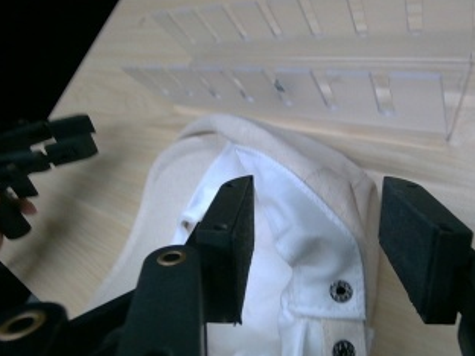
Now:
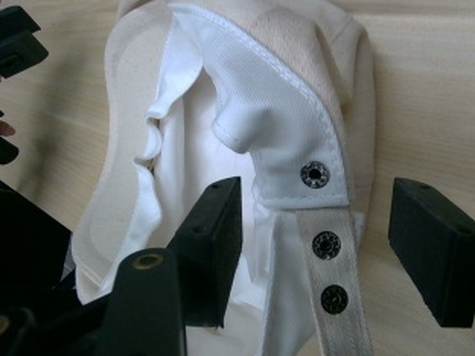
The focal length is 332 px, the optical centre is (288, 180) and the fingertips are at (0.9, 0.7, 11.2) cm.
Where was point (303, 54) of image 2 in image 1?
[343, 203]
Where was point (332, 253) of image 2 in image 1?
out of view
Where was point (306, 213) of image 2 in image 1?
[330, 323]
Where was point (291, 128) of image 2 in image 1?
[330, 254]
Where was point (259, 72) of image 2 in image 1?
[312, 211]
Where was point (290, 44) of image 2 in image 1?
[334, 195]
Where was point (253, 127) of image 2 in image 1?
[305, 249]
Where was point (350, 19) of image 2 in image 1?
[365, 174]
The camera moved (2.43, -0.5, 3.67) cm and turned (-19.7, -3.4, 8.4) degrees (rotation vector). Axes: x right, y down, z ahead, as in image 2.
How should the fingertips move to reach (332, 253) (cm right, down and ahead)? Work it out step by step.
Same point in image 1: out of view, so can't triangulate
Estimated depth ≈ 10.6 cm
Right of the camera = (x - centre x) * depth / focal length = (332 - 288) * 10.6 / 332 = 1.4 cm
Down from the camera = (y - centre y) * depth / focal length = (253 - 180) * 10.6 / 332 = 2.3 cm
Offset = (right, down, depth) - fingertips = (1.4, 2.3, 10.6) - (0.9, 0.7, 11.2) = (0.5, 1.6, -0.6) cm
Would the fingertips close on that exact spot? maybe
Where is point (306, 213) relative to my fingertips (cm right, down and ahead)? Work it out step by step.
Same point in image 1: (330, 323)
Lens distortion: small
With the camera's turn undone = (330, 323) rotated by (19.7, 3.4, -8.4) degrees = (357, 194)
Disparity in x = 357 - 306 = 51 px
Pixels from centre = 357 - 288 = 69 px
Depth = (focal length * move right - pixels from centre * move ahead) / disparity = (332 * 2.43 - 69 * 3.67) / 51 = (806.76 - 253.23) / 51 = 553.53 / 51 = 10.9 cm
Right of the camera = (x - centre x) * depth / focal length = (306 - 288) * 10.9 / 332 = 0.6 cm
Down from the camera = (y - centre y) * depth / focal length = (213 - 180) * 10.9 / 332 = 1.1 cm
Offset = (right, down, depth) - fingertips = (0.6, 1.1, 10.9) - (0.9, 0.7, 11.2) = (-0.3, 0.4, -0.3) cm
Would the fingertips close on that exact spot? yes
